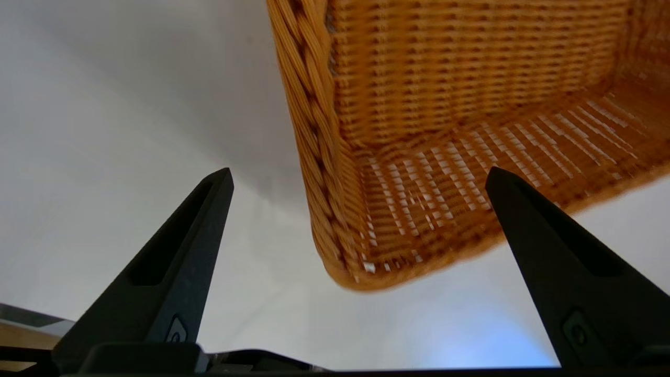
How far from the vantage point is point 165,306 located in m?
0.070

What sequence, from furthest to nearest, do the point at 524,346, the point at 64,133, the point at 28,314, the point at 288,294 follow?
the point at 524,346 → the point at 288,294 → the point at 28,314 → the point at 64,133

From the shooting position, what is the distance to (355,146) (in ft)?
0.702

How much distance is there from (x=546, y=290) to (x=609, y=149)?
7.49 inches

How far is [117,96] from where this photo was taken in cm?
15.9

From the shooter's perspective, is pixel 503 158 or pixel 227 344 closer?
pixel 503 158

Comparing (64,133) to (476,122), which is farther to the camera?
(476,122)

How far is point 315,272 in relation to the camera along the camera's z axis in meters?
0.275

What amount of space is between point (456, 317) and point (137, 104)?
39.2 cm

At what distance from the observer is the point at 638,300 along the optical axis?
0.071 metres

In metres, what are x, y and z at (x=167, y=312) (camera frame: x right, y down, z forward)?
(-0.037, 0.025, 0.071)

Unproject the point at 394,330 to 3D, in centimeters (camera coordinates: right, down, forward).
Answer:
(6.0, 15.1, 37.2)

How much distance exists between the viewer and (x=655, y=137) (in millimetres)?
227

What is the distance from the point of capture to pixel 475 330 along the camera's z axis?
0.446m

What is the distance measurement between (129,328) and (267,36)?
14.7cm

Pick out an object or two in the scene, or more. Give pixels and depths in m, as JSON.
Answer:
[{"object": "basket", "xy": [471, 104], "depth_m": 0.228}]

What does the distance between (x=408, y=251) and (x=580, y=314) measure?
0.105m

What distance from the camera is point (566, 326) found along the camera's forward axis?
3.28 inches
